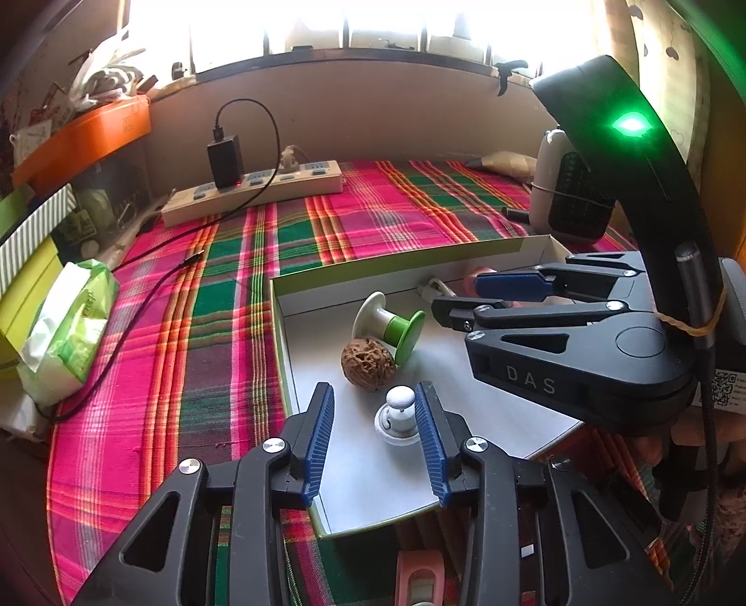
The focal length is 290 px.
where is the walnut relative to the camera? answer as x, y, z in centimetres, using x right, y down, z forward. -0.2, 2.4, 14.3
